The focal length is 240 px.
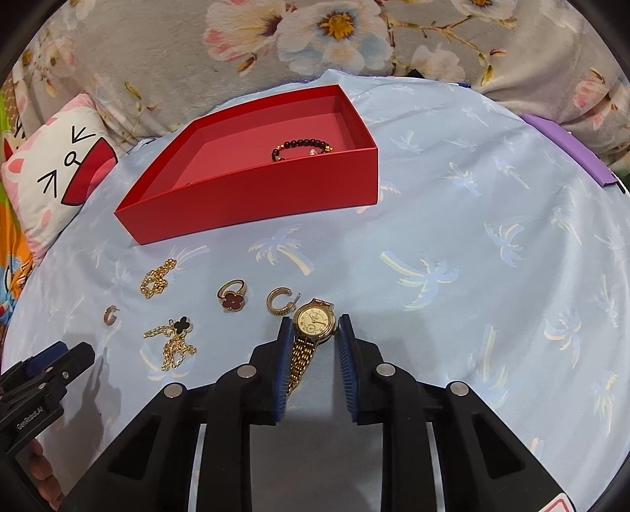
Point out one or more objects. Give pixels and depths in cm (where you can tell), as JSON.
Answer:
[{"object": "beaded bracelet", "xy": [301, 147]}, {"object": "red box", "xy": [252, 189], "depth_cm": 16.8}, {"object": "gold watch", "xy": [312, 329], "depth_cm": 12.5}, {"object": "blue bedsheet", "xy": [452, 220], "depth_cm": 16.1}]

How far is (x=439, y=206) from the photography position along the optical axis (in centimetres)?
17.1

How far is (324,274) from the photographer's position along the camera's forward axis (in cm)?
15.1

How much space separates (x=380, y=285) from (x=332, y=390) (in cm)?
6.6

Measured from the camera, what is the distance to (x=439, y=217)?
0.165m

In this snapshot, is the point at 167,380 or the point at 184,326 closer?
the point at 167,380

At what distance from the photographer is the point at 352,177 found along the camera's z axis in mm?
165

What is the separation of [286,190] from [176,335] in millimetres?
127

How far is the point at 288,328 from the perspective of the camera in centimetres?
11.0

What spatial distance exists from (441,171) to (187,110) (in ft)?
1.826

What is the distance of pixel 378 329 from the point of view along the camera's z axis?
123mm

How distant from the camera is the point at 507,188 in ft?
0.587

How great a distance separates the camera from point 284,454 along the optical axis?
89 millimetres

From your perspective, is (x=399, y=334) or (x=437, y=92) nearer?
(x=399, y=334)

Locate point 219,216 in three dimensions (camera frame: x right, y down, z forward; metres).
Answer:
(-0.079, -0.040, 0.186)

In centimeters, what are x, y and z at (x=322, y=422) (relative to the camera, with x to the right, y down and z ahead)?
(0.3, 7.4, 9.7)

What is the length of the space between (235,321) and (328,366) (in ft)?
0.204

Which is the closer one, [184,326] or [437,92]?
[184,326]
